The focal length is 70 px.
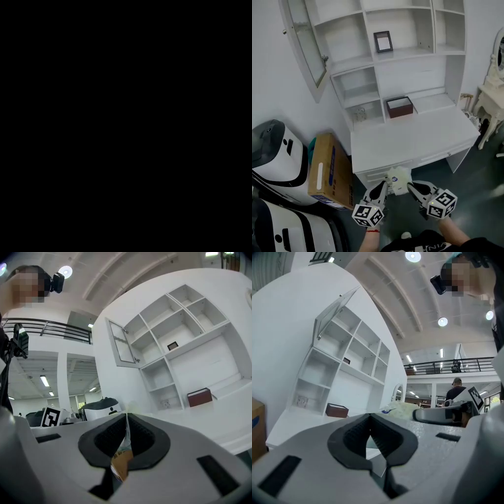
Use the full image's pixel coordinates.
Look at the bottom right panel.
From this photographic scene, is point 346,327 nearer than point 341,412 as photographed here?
No

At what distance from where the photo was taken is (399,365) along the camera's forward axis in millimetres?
2262

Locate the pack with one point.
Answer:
(401, 409)

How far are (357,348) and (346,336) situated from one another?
22.0 cm

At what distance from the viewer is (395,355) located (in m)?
2.029

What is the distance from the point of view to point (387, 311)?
3.509m

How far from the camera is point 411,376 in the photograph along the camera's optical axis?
13.385 feet

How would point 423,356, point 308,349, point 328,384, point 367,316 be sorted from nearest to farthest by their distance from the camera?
point 308,349 → point 328,384 → point 367,316 → point 423,356

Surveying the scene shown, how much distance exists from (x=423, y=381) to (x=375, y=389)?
3600 mm

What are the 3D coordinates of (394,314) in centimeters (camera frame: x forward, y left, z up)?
(361.0, -108.4, 375.6)

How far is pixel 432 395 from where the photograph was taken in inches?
132.94

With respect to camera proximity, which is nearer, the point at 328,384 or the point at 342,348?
the point at 328,384

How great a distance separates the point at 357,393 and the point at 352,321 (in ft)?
3.277

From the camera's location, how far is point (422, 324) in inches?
149.07

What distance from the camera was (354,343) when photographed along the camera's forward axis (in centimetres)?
80.4

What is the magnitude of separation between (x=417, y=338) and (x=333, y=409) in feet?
20.182

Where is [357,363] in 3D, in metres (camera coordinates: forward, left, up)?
(1.018, 0.296, 0.202)

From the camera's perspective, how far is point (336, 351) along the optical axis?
2.550 ft
